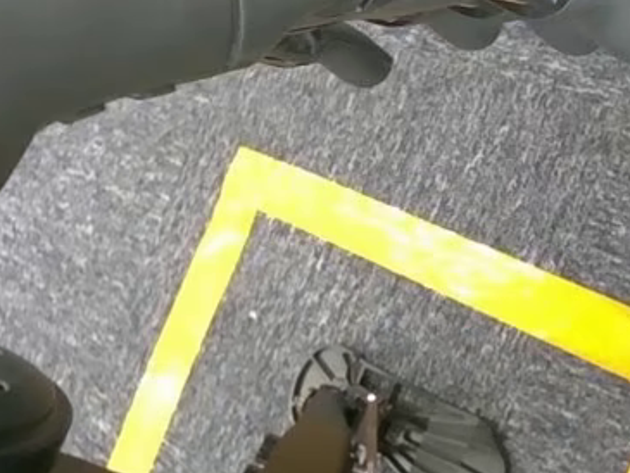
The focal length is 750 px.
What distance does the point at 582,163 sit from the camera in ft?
2.16

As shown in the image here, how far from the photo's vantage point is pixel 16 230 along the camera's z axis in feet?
3.59

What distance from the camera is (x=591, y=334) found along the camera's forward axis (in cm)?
63.0

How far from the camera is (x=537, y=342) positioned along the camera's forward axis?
2.154 feet

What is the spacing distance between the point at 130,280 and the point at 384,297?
0.35 m

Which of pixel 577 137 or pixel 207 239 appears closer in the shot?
pixel 577 137

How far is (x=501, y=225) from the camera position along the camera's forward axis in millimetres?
696

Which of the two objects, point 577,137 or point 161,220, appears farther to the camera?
point 161,220

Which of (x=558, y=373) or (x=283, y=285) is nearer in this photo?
(x=558, y=373)

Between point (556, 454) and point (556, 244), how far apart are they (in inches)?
7.48

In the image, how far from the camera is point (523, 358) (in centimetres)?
66.2

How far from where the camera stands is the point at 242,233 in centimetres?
87.4

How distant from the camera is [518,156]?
27.39 inches

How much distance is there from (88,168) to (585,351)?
68.4cm

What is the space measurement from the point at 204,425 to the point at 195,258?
18.9 centimetres

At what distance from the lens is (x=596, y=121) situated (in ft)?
2.15

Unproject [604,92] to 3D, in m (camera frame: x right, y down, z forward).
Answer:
(0.269, -0.135, 0.657)

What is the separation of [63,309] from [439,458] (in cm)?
55.6

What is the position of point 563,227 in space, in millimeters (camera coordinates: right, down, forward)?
(229, -9, 659)

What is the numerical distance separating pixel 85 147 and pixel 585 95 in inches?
25.91

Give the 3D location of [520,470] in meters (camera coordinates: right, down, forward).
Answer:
(0.185, 0.212, 0.649)
